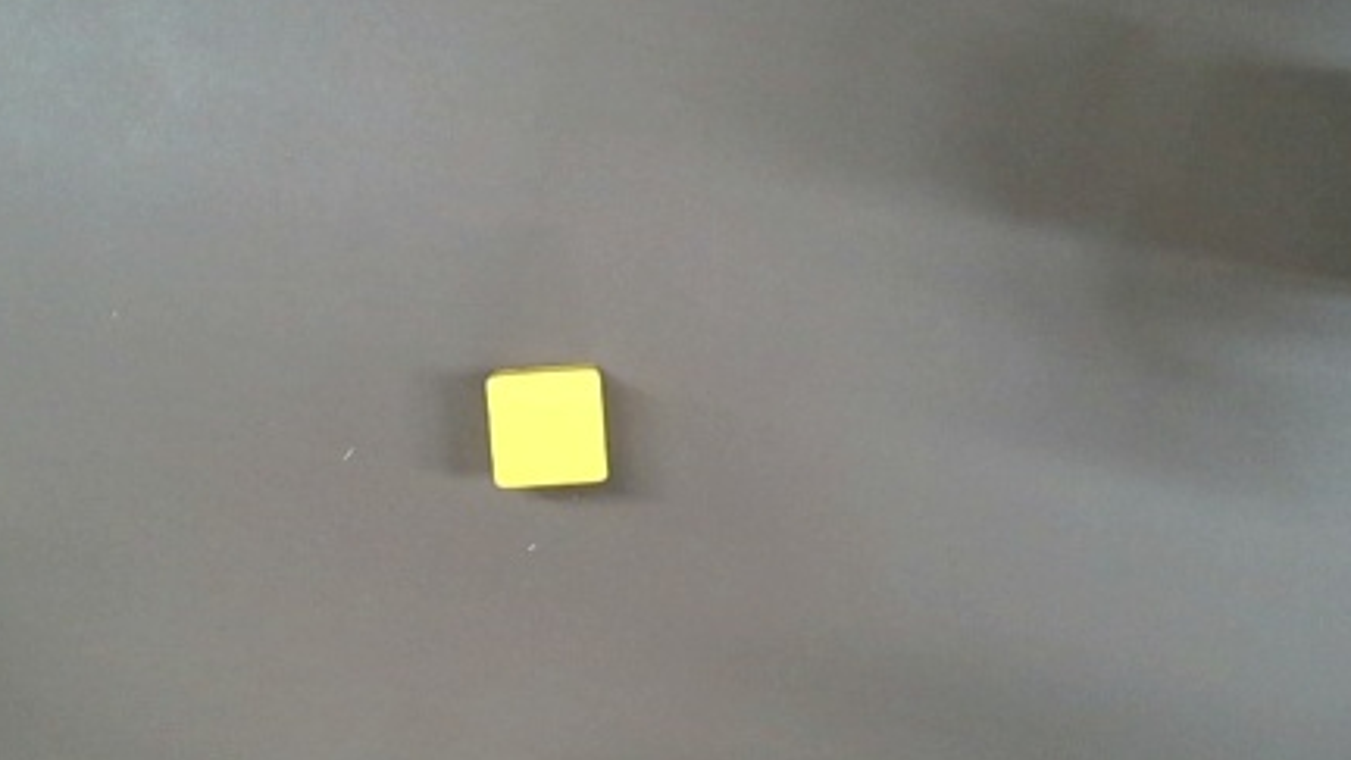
<question>What would you say the width of the block is? Measure in centimetres. Return JSON.</question>
<answer>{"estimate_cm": 5.4}</answer>
<question>What distance separates the block from the camera? Measure in centimetres. Return JSON.</question>
<answer>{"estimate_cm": 52.7}</answer>
